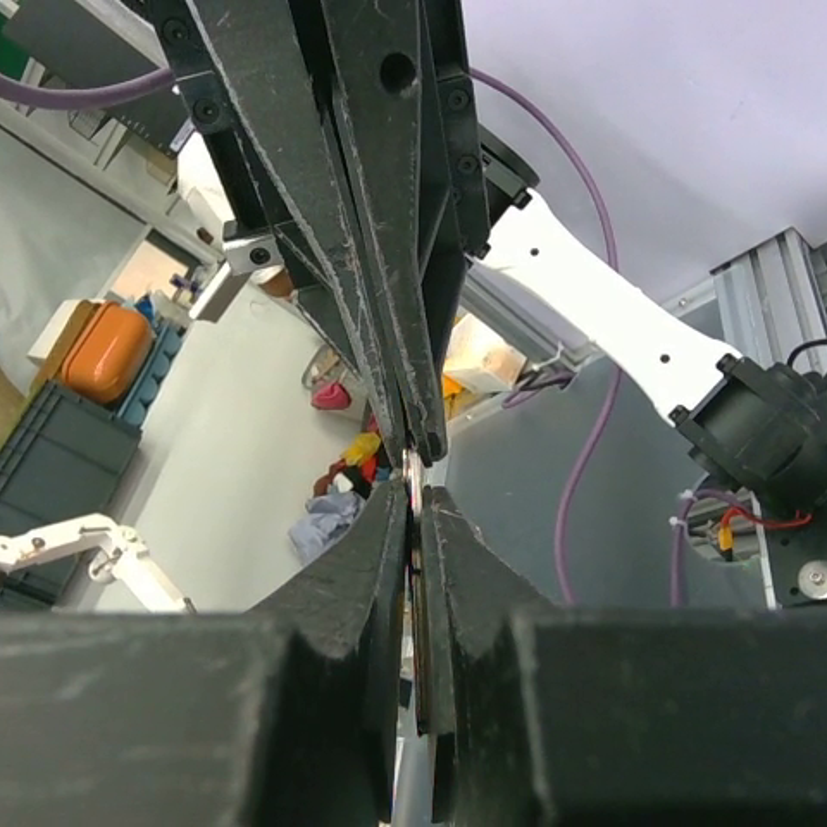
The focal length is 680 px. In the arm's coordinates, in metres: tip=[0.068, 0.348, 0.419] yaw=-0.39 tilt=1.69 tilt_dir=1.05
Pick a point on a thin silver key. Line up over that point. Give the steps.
Thin silver key: at (417, 469)
Going straight down, the gripper lands: right of the image
Gap right in the image ≈ 0.008 m, ignoring height (the point only appears left of the landing spot because of the viewpoint)
Gap up in the image ≈ -0.001 m
Image right, in the arm's axes = (cos(yaw), sin(yaw)) = (cos(-0.39), sin(-0.39)) = (0.925, -0.380)
Image up, in the arm's axes = (-sin(yaw), cos(yaw)) = (0.380, 0.925)
Move = gap right × image right + gap up × image up = 0.008 × (0.925, -0.380) + (-0.001) × (0.380, 0.925) = (0.007, -0.004) m
Target = tip + move = (0.068, 0.348) + (0.007, -0.004) = (0.075, 0.344) m
Length of the move = √(0.007² + (-0.004)²) = 0.008 m
Lined up already (within 0.02 m)? 0.008 < 0.02, so yes
